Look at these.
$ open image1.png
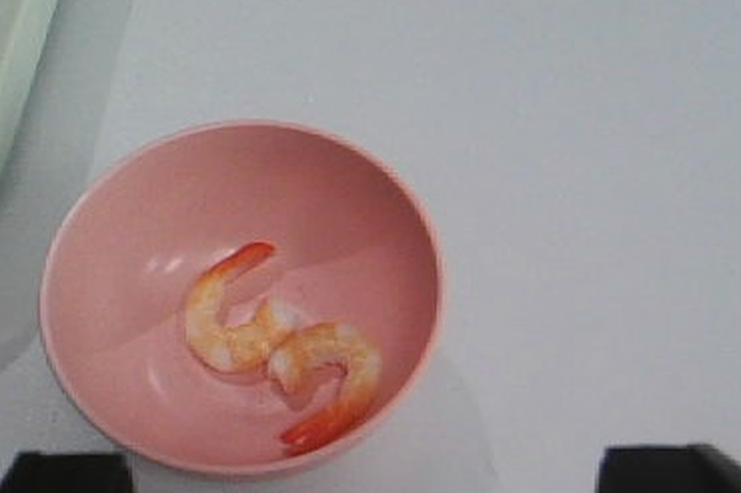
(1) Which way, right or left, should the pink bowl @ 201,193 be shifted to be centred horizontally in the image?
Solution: right
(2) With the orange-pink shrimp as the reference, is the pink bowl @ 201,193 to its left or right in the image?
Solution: left
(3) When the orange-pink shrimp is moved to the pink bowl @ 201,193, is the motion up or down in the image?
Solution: up
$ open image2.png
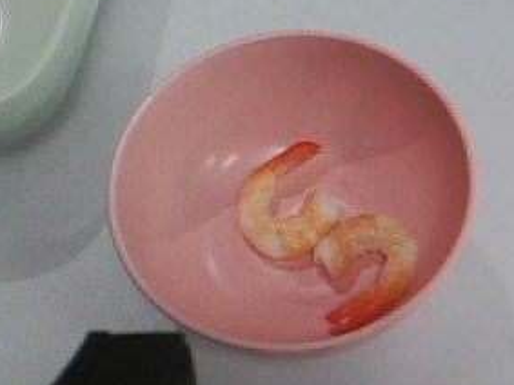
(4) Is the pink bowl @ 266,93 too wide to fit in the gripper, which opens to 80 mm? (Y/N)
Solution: Y
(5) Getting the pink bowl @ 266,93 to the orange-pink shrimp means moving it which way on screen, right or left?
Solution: right
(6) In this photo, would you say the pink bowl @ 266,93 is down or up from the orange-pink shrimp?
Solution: up
